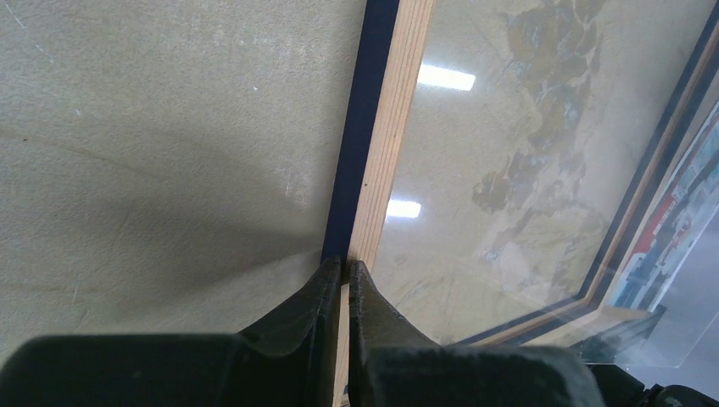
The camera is 12.3 centimetres above the table.
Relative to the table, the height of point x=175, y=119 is 0.0 centimetres.
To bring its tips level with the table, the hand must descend 1.7 centimetres.
